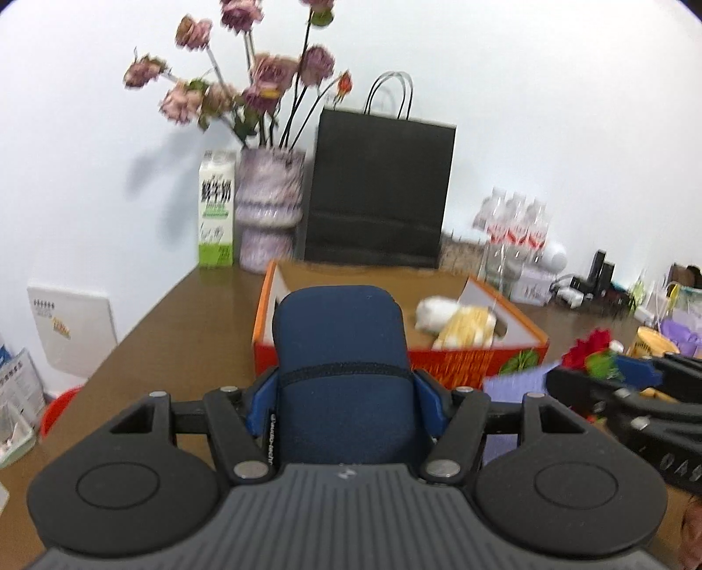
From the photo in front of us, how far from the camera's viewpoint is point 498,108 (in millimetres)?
609

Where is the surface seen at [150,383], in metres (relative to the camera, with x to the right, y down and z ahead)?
(-0.212, 0.097, 0.297)

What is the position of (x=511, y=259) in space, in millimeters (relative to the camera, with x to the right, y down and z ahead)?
(363, -77, 664)

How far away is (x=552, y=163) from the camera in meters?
0.659

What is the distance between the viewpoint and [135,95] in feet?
1.826

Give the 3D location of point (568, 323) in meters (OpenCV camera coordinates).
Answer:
(0.460, 0.062, 0.570)

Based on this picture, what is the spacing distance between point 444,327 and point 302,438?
327 mm

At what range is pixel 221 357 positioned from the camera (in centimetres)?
36.3

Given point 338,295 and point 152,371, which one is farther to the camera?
point 152,371

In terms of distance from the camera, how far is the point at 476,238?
61.4cm

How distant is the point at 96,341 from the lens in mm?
802

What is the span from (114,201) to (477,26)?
3.221ft

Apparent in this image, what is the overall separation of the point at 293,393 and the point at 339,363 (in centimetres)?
2.3

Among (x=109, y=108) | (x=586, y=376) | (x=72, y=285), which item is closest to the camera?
(x=586, y=376)

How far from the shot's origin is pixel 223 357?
1.194ft

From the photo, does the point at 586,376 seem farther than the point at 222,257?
No

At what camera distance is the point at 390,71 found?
1.897ft

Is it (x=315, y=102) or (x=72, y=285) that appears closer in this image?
(x=315, y=102)

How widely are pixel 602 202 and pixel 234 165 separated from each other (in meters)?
0.949

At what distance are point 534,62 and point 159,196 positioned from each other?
97.4 centimetres

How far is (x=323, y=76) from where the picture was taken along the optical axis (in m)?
0.442

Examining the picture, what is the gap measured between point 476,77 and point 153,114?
748 mm

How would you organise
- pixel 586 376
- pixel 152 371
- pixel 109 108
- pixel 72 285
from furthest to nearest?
pixel 72 285
pixel 109 108
pixel 152 371
pixel 586 376
